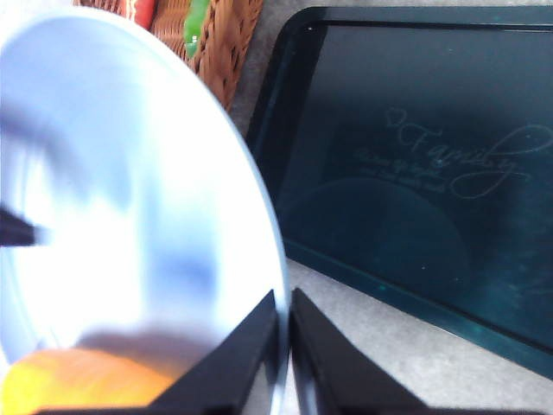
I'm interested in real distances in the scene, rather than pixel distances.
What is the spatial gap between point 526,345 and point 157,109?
0.18 m

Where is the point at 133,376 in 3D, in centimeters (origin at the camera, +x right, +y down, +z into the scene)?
(-5.5, 6.3, 14.5)

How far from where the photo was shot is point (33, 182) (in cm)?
17.8

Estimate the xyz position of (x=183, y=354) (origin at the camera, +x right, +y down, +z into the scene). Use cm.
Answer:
(-3.8, 5.6, 14.9)

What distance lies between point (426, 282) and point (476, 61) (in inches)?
4.63

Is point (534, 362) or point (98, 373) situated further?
point (534, 362)

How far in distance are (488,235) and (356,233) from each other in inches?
2.69

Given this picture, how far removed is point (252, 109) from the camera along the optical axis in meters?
0.29

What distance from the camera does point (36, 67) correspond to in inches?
5.82

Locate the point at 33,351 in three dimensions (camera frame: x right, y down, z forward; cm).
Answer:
(-11.4, 6.6, 17.8)

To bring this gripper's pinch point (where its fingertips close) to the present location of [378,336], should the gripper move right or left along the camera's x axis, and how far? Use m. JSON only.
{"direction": "right", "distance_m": 0.051}

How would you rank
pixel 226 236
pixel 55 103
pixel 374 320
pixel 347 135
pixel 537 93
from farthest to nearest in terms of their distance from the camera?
pixel 347 135, pixel 374 320, pixel 537 93, pixel 55 103, pixel 226 236

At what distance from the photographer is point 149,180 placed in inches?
6.04

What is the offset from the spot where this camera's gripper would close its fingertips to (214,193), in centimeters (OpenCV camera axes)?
(-2.4, -3.4, 1.0)

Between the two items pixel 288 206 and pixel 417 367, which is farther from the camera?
pixel 288 206

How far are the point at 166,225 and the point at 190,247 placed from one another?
15 mm

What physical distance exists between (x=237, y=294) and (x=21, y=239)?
11.2 centimetres

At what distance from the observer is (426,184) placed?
210 millimetres

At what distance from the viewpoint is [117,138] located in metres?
0.15

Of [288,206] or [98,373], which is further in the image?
[288,206]

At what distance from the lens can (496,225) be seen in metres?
0.19

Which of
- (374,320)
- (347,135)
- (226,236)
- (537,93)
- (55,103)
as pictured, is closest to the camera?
(226,236)

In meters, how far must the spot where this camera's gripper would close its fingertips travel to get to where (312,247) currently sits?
0.12

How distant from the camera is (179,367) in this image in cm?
14.9

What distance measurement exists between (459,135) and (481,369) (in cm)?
11.6

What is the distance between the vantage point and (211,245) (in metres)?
0.14

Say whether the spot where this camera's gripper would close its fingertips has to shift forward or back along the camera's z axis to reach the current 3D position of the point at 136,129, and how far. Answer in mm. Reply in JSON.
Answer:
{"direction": "forward", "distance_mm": 24}
